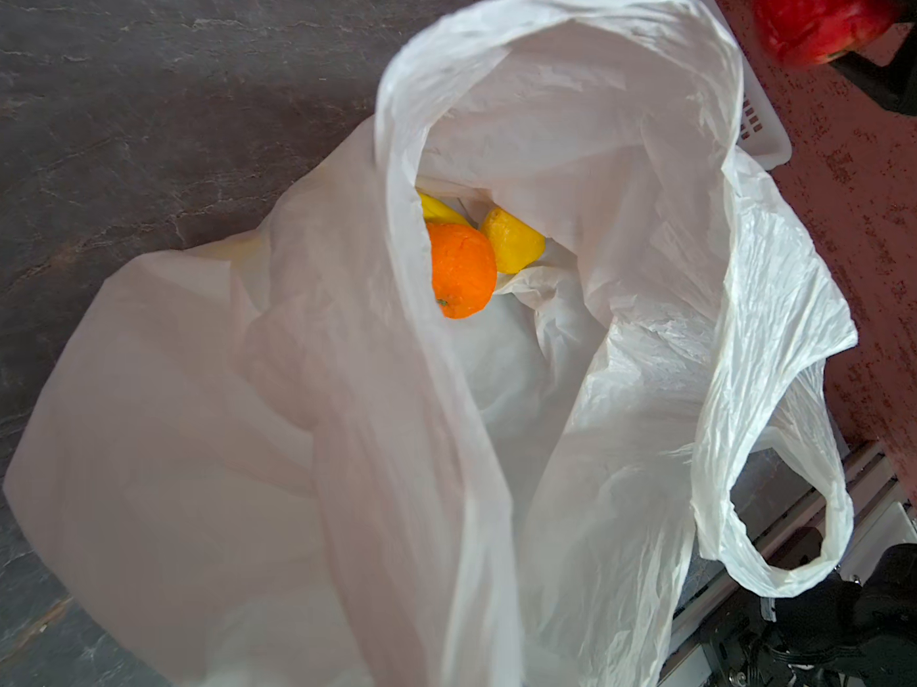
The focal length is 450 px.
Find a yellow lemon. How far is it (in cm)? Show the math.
Pixel: (515, 242)
Edge pixels: (480, 227), (533, 261)
Span in pixels = sqrt((533 - 480)^2 + (261 - 227)^2) = 63 px
Real span: about 5.0 cm
Distance = focal length * real span / span in pixels = 450 * 5.0 / 63 = 35.7 cm
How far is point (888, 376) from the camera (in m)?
0.557
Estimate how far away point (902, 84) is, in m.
0.257
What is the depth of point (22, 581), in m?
0.216
